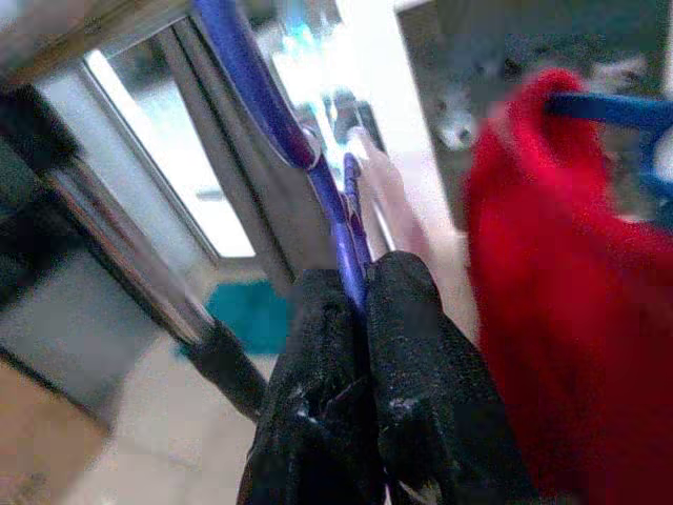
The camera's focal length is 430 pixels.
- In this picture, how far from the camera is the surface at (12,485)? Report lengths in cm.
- The surface at (12,485) sits about 106.1 centimetres away.
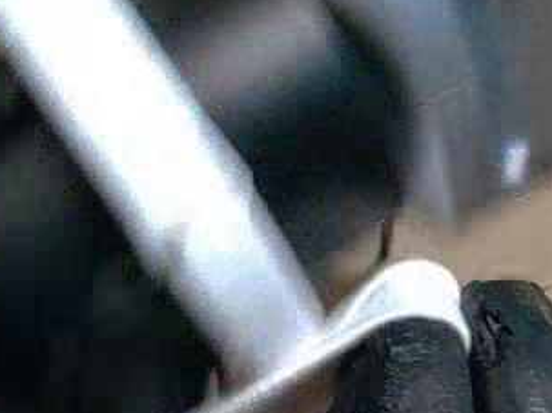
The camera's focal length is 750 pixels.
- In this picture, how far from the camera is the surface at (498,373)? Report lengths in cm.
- The surface at (498,373) sits about 7.0 centimetres away.
